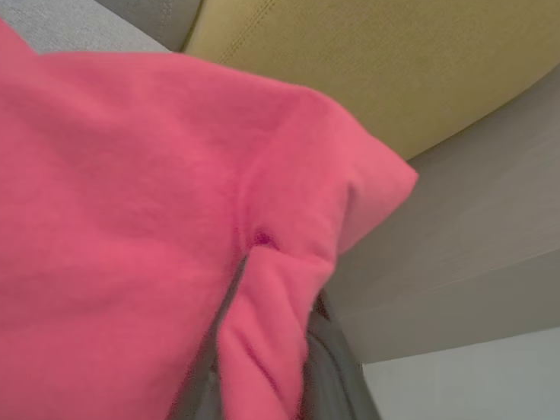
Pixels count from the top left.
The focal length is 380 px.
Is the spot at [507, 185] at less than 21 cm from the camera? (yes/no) No
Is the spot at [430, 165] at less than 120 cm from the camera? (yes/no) Yes
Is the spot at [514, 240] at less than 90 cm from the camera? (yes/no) Yes
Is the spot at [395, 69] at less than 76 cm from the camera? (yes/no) Yes
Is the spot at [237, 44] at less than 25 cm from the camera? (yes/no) No
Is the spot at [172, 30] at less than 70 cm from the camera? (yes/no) Yes
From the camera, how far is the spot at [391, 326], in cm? 48
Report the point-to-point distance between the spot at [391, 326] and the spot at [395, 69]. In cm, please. 31
